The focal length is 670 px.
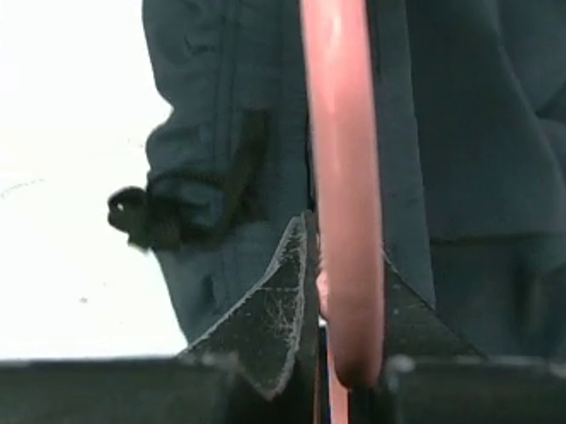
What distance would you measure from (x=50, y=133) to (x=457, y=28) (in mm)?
236

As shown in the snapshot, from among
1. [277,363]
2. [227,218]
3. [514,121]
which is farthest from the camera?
[514,121]

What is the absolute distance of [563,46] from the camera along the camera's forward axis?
1.323 feet

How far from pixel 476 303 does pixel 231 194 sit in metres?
0.18

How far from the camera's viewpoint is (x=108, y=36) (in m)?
0.39

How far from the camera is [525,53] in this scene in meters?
0.40

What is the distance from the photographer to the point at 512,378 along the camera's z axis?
0.03m

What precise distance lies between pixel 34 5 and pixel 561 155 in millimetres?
317

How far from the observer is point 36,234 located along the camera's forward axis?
0.38 metres

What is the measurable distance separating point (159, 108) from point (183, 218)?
11.9 cm

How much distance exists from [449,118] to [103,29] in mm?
205

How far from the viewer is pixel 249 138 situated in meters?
0.27

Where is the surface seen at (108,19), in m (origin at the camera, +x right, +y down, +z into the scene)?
(-0.100, -0.112, 0.385)

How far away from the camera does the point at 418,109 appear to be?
14.77 inches

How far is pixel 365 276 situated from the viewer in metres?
0.07

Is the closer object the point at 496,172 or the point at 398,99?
the point at 398,99

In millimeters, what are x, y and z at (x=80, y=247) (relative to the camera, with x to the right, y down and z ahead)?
(-110, 19, 379)

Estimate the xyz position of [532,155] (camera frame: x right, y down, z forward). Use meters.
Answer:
(0.139, -0.031, 0.359)

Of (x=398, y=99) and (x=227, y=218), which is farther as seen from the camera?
(x=227, y=218)

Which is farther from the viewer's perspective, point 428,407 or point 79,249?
point 79,249

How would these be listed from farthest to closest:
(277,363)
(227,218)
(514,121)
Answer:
(514,121) → (227,218) → (277,363)

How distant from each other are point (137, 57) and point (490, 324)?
25.8 cm

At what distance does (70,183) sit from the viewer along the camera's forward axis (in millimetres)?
380
